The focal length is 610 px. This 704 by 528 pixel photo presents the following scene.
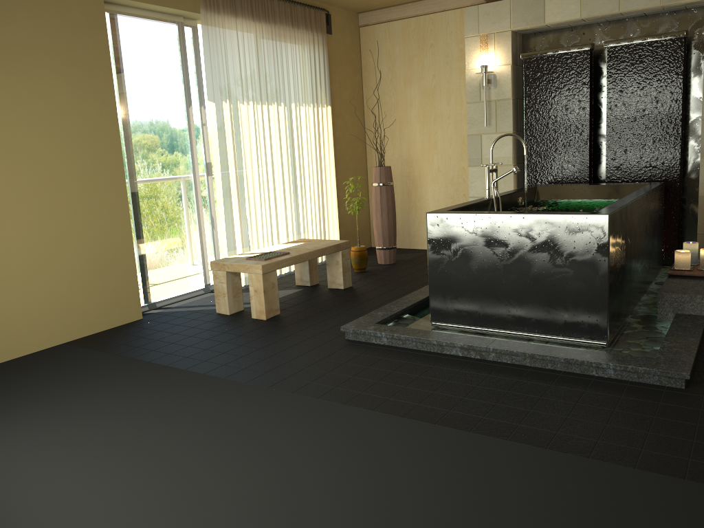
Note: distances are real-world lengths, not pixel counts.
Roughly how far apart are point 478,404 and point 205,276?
321 centimetres

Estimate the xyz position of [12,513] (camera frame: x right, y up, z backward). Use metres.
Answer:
(-1.17, -0.89, -2.10)

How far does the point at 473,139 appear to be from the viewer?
19.7ft

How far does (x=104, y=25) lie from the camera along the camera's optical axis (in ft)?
13.9

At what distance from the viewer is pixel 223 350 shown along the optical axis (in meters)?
3.73

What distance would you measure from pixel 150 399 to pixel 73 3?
272cm

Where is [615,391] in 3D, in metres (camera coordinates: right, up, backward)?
(1.21, -0.63, -2.79)

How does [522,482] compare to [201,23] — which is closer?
[522,482]

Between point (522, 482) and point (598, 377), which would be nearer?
point (522, 482)

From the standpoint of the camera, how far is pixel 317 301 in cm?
480

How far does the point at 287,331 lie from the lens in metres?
4.05

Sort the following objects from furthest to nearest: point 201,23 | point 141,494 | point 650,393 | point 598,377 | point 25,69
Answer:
point 201,23 → point 25,69 → point 598,377 → point 650,393 → point 141,494

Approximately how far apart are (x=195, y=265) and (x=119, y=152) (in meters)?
1.24

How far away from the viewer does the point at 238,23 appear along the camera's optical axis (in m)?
5.24

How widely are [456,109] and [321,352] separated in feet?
12.2

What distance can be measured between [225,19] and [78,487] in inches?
159

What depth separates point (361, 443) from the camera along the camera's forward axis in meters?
2.45

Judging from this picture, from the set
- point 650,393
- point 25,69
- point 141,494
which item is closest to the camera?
point 141,494

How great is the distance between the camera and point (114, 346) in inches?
155

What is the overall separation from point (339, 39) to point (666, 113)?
10.9 feet

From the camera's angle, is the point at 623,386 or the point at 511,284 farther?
the point at 511,284

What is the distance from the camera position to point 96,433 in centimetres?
269

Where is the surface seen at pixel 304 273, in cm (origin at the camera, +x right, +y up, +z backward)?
(-41, -16, -534)
